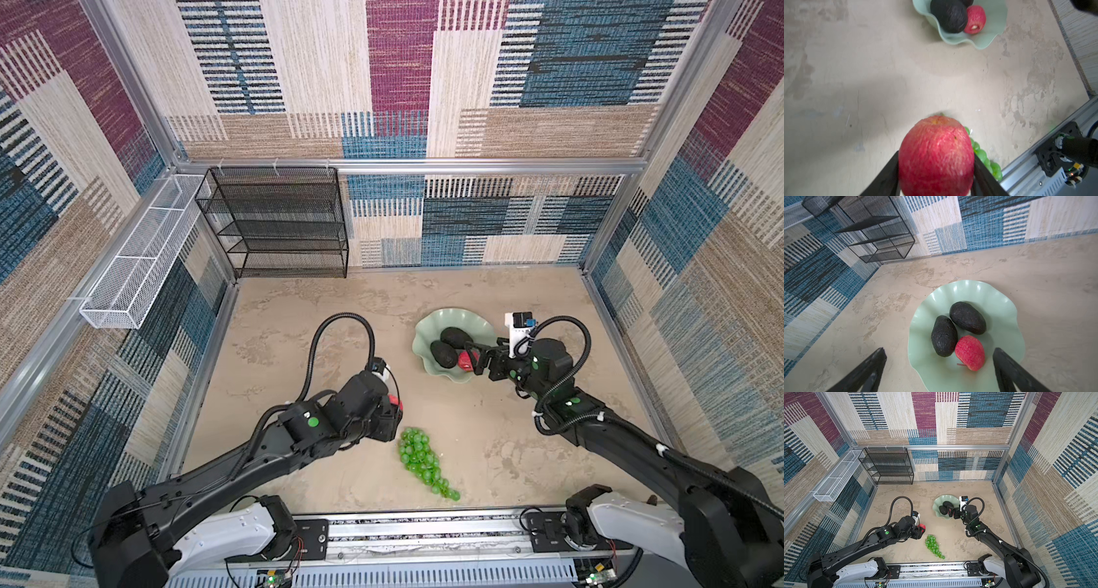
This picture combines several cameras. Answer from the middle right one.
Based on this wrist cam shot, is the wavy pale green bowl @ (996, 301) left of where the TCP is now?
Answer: No.
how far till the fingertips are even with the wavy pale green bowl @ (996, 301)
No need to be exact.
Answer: 13 cm more.
